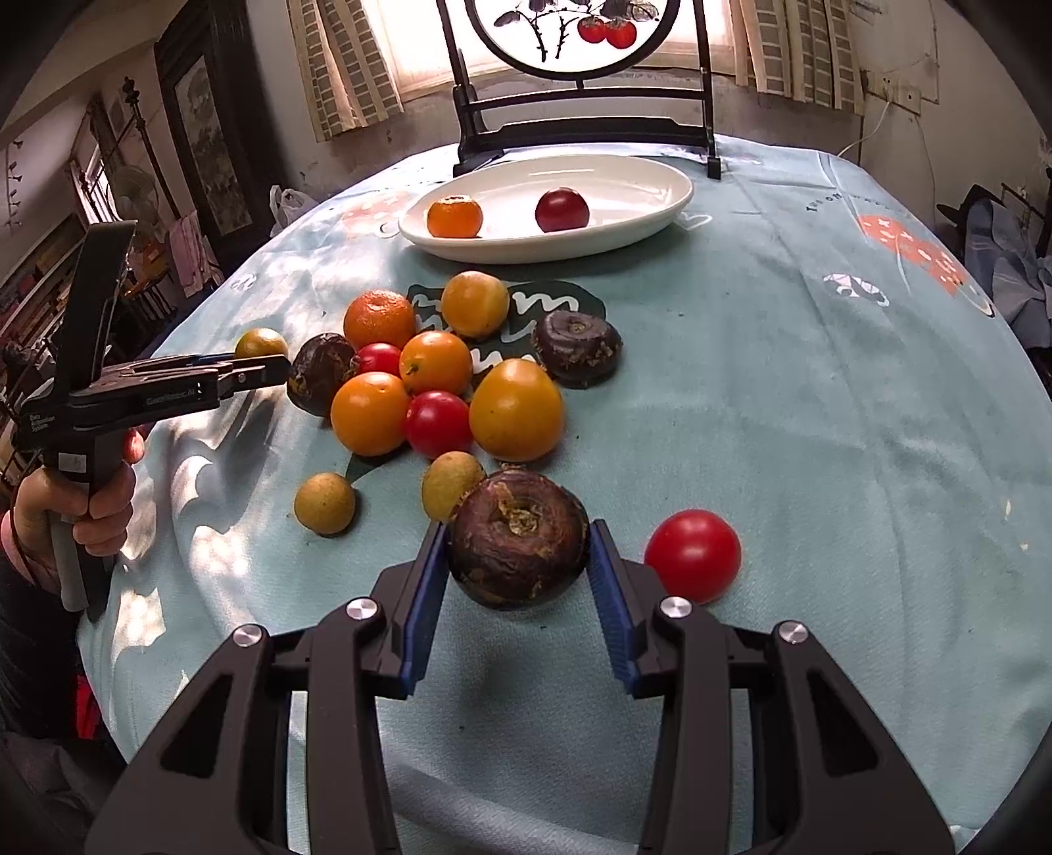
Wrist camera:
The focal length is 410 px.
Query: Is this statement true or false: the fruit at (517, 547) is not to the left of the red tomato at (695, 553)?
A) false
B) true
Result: A)
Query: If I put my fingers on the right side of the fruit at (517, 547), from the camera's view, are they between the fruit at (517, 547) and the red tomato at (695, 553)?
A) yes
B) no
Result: A)
